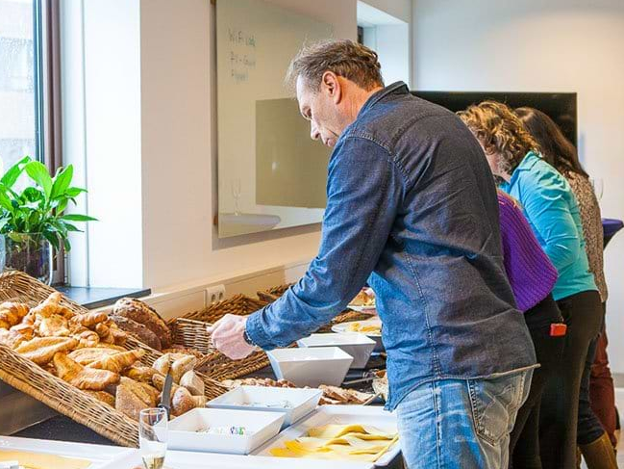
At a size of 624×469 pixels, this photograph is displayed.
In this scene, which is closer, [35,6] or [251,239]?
[35,6]

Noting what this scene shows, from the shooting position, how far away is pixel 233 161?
3796 millimetres

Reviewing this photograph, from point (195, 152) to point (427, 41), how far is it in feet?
10.5

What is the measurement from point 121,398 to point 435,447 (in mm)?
724

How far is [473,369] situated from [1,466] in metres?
0.87

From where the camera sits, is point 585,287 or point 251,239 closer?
point 585,287

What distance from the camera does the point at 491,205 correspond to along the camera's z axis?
1.83 meters

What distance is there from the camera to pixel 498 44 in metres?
6.19

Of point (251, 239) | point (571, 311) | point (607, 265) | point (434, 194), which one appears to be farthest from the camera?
point (607, 265)

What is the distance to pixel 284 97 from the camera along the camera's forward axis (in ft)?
14.0

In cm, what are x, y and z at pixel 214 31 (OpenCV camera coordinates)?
(-36, -75, 362)

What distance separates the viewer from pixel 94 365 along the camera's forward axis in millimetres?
2207

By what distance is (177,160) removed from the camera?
3.39 meters

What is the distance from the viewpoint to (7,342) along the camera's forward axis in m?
2.24

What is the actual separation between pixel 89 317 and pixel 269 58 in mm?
1939

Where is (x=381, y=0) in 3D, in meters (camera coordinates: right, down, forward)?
(0.41, -1.37, 5.69)

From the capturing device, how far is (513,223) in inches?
98.0

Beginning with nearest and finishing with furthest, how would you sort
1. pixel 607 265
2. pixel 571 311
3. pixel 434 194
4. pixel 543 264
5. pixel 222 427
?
pixel 434 194
pixel 222 427
pixel 543 264
pixel 571 311
pixel 607 265

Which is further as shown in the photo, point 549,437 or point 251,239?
point 251,239

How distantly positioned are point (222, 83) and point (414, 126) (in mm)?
2033

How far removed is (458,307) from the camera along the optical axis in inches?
67.8

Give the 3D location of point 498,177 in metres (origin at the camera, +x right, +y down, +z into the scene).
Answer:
(0.63, -0.19, 3.27)

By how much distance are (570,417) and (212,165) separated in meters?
1.58
